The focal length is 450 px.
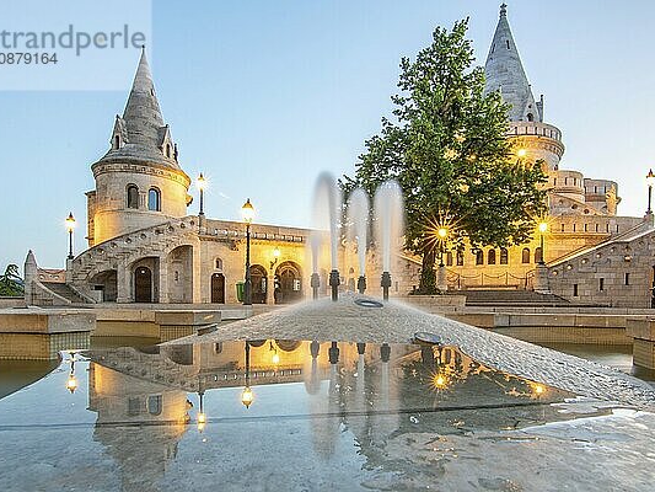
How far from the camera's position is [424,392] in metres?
4.55

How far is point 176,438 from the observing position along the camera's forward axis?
3.26 m

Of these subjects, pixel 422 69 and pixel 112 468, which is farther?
pixel 422 69

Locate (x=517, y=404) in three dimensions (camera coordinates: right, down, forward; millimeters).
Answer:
(1829, 1515, 4245)

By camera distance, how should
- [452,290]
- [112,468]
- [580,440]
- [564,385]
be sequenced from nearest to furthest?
[112,468] → [580,440] → [564,385] → [452,290]

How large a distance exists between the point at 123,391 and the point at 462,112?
18510mm

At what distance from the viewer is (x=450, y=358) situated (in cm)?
644

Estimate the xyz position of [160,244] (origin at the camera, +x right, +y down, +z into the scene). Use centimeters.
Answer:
(-1083, -12, 2912)

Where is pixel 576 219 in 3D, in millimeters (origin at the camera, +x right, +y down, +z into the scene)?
(18790, -1992, 33226)

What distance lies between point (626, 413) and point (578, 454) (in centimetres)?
145

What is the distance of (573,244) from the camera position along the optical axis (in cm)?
3289

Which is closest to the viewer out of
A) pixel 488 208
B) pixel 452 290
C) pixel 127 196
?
pixel 488 208

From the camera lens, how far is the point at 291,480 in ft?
8.63

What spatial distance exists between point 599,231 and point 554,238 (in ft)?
11.2

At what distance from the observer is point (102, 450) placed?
3048 mm

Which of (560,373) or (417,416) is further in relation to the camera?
(560,373)

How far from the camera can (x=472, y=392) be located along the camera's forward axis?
15.1ft

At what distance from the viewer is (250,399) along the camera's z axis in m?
4.37

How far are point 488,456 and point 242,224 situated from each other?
106 feet

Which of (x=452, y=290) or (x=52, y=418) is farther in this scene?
(x=452, y=290)

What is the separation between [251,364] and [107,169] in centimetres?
3328

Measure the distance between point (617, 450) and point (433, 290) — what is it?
16349 mm

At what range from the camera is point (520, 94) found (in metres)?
42.5
